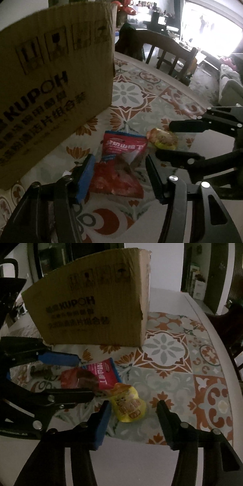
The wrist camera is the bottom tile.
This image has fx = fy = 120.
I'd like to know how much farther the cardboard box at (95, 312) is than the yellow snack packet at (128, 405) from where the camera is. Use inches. 1.4 inches
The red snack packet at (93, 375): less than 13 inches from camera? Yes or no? yes
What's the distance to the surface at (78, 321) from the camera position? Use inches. 6.6 inches
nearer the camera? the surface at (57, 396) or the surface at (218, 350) the surface at (57, 396)
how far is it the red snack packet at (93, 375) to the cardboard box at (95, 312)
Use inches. 3.4 inches
